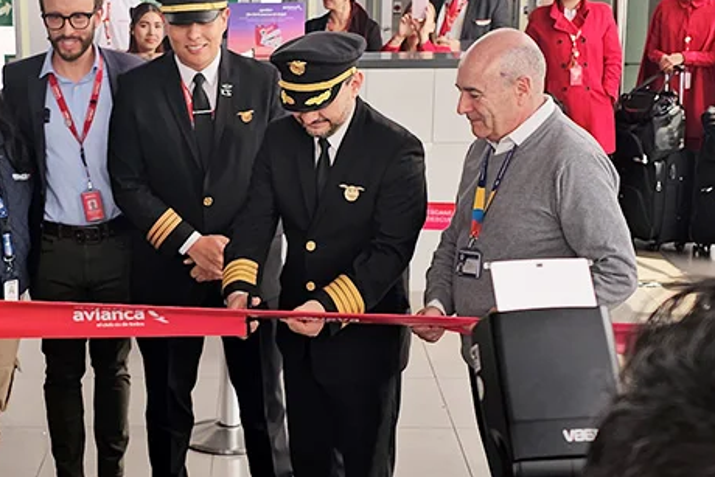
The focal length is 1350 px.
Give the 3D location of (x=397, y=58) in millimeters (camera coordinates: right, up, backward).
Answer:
(221, 1019, -7721)

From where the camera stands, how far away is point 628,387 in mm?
758

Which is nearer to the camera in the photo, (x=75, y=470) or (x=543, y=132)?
(x=543, y=132)

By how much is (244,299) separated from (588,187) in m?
1.16

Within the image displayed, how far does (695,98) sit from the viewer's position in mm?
9147

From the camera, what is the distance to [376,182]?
4002 mm

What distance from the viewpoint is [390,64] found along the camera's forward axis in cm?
769

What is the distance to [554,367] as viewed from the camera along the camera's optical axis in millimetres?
1499

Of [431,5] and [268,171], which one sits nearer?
[268,171]

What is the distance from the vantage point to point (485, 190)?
386 cm

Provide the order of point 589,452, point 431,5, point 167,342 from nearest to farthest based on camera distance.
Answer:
point 589,452 < point 167,342 < point 431,5

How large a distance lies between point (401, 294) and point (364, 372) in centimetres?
28

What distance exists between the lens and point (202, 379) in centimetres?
664

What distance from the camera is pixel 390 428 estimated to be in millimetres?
4104

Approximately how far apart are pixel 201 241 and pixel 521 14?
8.75m

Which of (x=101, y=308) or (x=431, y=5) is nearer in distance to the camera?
(x=101, y=308)

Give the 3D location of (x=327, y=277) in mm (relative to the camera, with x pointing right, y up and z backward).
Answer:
(-91, -117, -4056)

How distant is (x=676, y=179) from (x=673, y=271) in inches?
23.3

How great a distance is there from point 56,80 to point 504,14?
562 centimetres

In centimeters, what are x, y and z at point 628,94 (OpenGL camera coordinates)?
(176, 94, -899)

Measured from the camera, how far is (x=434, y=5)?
32.2 feet

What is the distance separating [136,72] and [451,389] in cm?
262

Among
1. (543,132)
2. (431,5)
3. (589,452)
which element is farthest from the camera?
(431,5)
